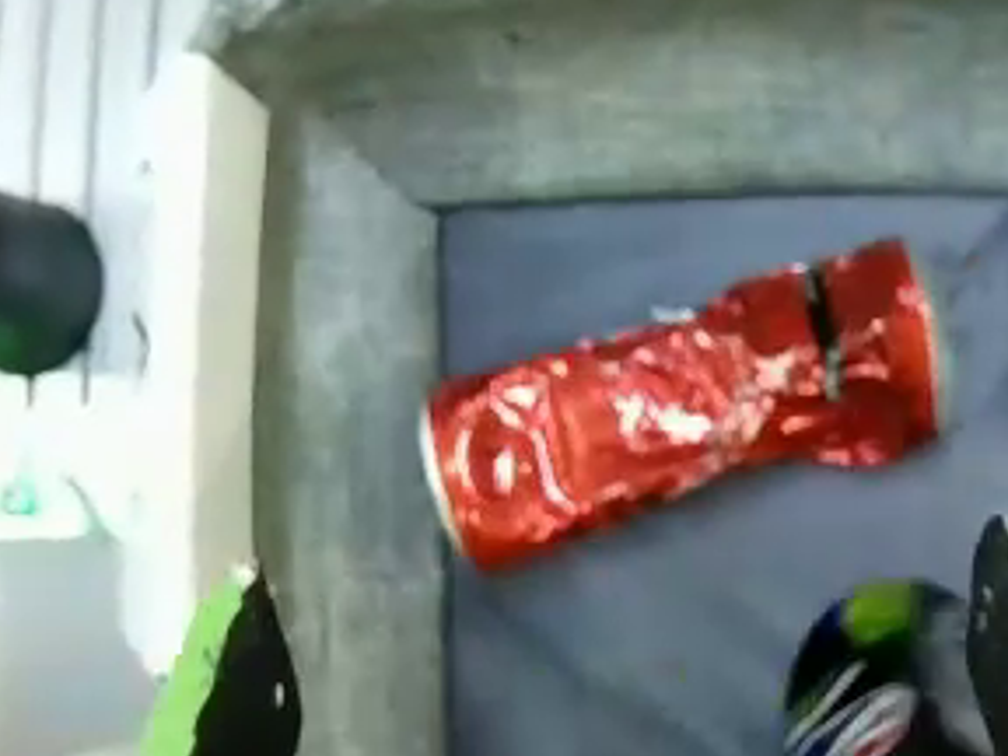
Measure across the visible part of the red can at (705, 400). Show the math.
Physical span ≈ 12.4 cm
Endpoints: (430, 477), (936, 337)
Apparent span = sqrt((936 - 430)^2 + (477 - 337)^2) = 525 px
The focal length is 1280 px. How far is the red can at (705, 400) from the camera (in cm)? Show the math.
Depth = focal length * physical span / apparent span = 1280 * 12.4 / 525 = 30.2 cm
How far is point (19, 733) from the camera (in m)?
0.387
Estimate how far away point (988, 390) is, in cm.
31.9
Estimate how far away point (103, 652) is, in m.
0.441
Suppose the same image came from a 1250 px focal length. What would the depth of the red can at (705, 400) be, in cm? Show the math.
Depth = focal length * physical span / apparent span = 1250 * 12.4 / 525 = 29.5 cm
